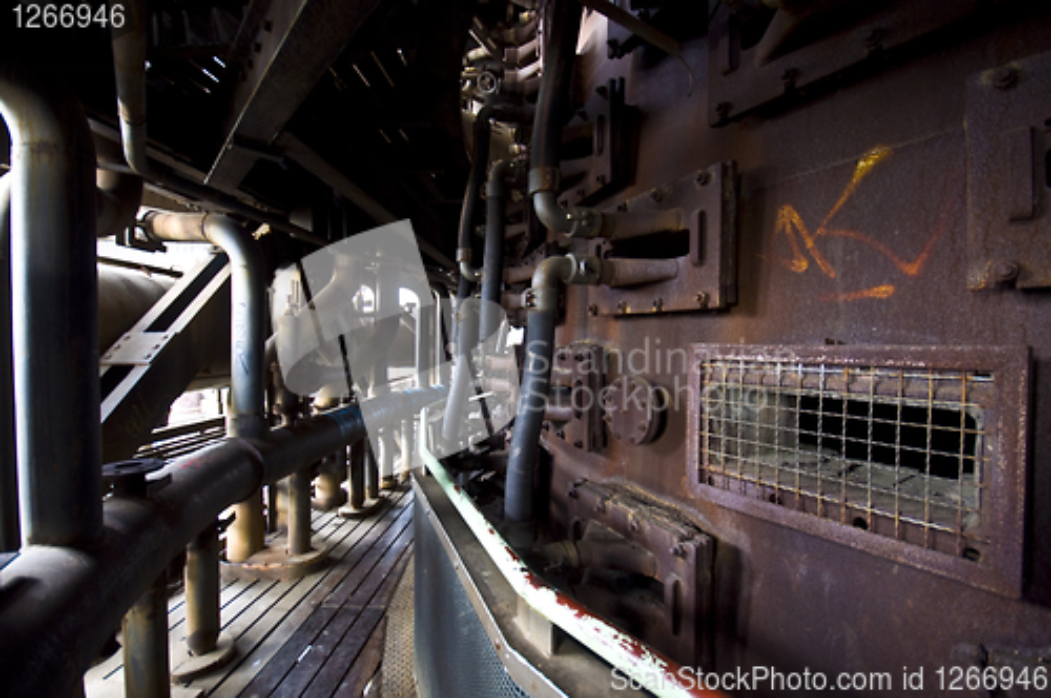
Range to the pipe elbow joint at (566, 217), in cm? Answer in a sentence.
In this image, the depth of the pipe elbow joint at (566, 217) is roughly 174 centimeters.
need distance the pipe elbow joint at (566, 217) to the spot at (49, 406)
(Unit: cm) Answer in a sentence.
As the crow flies, the pipe elbow joint at (566, 217) to the spot at (49, 406) is 141 centimeters.
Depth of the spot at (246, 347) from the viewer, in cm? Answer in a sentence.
The spot at (246, 347) is at a depth of 260 centimeters.
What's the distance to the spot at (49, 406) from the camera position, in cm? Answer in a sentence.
From where the picture was taken, the spot at (49, 406) is about 129 centimeters away.
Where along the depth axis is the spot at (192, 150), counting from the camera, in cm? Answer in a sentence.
The photo places the spot at (192, 150) at a depth of 238 centimeters.
